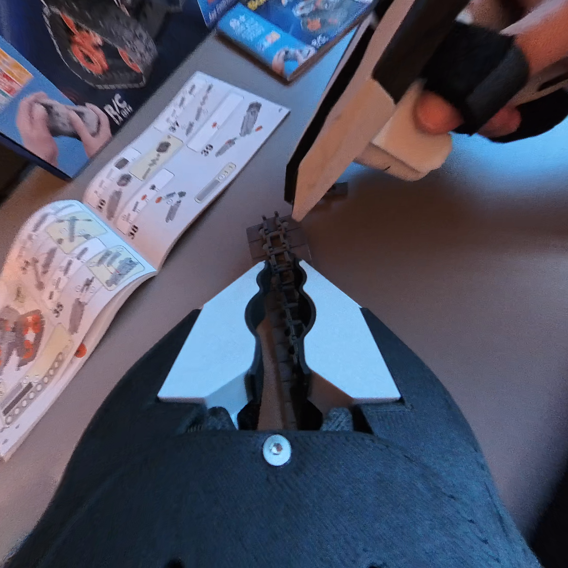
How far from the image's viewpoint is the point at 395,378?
68 millimetres

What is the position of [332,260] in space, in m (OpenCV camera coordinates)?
(0.035, -0.017, 0.172)

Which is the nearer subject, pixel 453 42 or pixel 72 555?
pixel 72 555

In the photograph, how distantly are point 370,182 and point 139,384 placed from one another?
18.8 centimetres

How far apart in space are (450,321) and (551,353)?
0.165ft

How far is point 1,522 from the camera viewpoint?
17.3 centimetres

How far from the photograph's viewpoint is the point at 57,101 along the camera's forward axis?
0.209 meters

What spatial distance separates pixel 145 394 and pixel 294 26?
33.2cm

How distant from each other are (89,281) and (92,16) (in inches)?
8.51

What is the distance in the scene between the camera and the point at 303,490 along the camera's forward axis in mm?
45

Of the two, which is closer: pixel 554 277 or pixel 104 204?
pixel 554 277

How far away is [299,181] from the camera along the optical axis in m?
0.122

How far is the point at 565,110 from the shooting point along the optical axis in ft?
0.394

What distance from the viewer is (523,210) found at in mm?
153

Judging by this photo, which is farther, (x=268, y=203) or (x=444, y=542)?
(x=268, y=203)

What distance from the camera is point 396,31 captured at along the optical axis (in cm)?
8.3

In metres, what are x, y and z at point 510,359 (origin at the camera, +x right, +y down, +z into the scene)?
(0.128, 0.043, 0.135)

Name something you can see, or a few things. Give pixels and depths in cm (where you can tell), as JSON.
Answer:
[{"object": "dark toy track chain", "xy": [276, 243]}, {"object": "open instruction booklet", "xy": [172, 184], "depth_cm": 21.5}, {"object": "grey table", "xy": [430, 276], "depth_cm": 15.5}, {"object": "blue box", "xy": [276, 46], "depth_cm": 23.0}]
